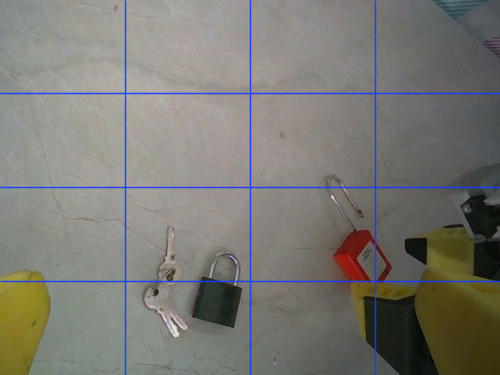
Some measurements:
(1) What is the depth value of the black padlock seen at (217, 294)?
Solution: 10.2 inches.
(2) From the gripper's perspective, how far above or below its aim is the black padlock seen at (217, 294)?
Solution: 5.2 inches down.
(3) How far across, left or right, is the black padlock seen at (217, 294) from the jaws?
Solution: 0.3 inches to the left.
